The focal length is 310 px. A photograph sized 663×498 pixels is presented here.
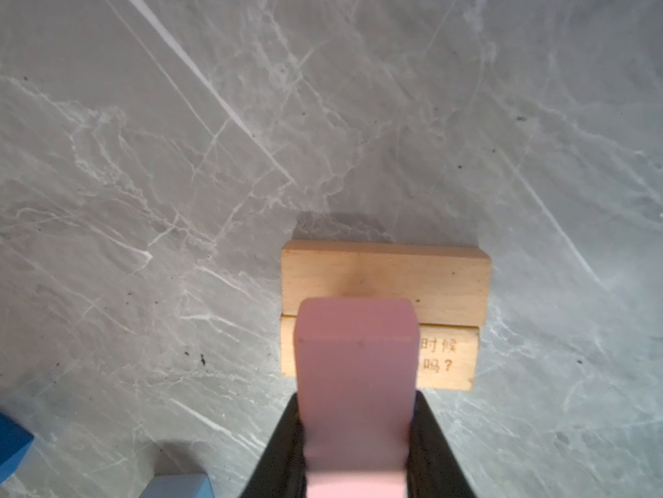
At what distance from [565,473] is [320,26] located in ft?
0.674

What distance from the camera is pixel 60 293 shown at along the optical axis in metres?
0.150

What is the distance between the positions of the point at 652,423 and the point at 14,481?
315 mm

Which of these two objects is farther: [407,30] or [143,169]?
[143,169]

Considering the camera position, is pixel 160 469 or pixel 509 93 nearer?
pixel 509 93

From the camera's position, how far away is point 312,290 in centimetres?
11.6

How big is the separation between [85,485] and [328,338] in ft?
0.630

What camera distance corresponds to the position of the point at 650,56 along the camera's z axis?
92 millimetres

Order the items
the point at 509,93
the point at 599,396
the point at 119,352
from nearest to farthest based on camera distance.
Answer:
the point at 509,93 < the point at 599,396 < the point at 119,352

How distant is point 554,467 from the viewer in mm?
137

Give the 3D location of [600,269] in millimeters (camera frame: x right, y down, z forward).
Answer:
(105, 8, 112)

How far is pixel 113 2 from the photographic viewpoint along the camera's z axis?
11.4cm

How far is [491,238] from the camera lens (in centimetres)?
11.5

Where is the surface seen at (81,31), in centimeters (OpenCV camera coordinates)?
(-9.2, -7.5, 11.8)

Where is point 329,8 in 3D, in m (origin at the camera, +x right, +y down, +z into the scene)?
(-0.001, -0.078, 0.103)

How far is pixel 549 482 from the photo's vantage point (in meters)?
0.139

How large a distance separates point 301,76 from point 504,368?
5.41 inches

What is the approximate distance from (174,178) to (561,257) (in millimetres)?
156

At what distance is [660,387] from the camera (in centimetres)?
12.0

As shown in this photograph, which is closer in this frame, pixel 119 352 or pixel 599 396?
pixel 599 396

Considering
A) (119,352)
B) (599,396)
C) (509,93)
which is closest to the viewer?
(509,93)

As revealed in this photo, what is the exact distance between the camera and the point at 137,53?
11.7 centimetres

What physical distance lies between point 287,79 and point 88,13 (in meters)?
0.076
